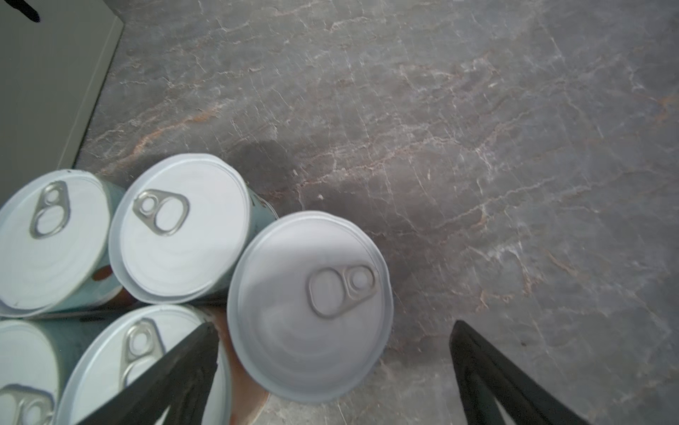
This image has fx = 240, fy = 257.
[request] What is the full left/right, up/down, forward/back move of the jaws toward the can at (x=309, y=303)? Tell me briefly.
[reply] Move 0.4 inches left, 0.1 inches up and 0.6 inches forward.
